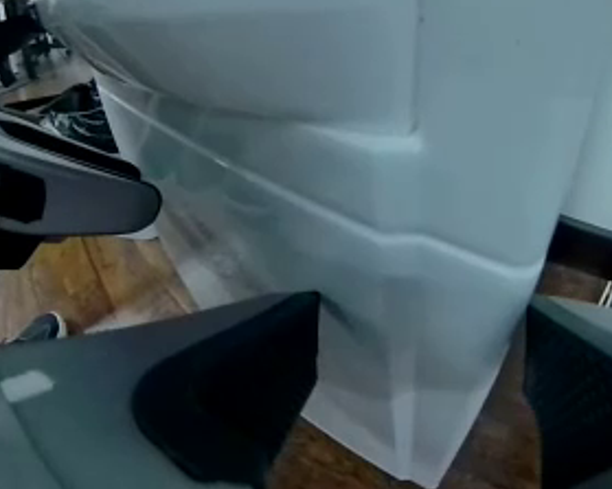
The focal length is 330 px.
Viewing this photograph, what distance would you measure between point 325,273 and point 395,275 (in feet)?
0.082

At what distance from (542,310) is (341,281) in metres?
0.053

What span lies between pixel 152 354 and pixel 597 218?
18.65 inches

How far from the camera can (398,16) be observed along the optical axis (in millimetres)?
40

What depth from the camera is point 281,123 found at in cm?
7.4

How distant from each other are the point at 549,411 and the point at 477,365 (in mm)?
23

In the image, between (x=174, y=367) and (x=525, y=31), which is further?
(x=174, y=367)

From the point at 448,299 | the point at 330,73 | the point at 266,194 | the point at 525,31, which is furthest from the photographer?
the point at 266,194

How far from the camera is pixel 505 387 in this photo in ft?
1.087

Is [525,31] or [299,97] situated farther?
[299,97]

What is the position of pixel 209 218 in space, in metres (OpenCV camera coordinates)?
(-0.038, -0.009, 0.138)

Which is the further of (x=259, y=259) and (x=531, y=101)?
(x=259, y=259)

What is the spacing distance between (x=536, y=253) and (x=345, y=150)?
4.5 cm

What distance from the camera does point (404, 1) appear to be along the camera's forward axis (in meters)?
0.038

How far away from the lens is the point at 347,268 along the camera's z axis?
8.8cm

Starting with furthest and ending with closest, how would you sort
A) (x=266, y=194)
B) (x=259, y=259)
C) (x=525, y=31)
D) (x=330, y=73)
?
(x=259, y=259) > (x=266, y=194) > (x=330, y=73) > (x=525, y=31)

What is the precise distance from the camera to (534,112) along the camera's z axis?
39 millimetres

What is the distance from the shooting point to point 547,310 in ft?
0.219

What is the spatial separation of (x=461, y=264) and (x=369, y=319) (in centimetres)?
3.8

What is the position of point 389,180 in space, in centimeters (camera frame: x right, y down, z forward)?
(1.5, -1.2, 6.1)

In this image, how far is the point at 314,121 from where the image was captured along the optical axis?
0.218 feet

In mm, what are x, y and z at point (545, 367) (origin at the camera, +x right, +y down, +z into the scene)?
(56, 36, 71)

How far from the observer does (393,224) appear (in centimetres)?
6.8
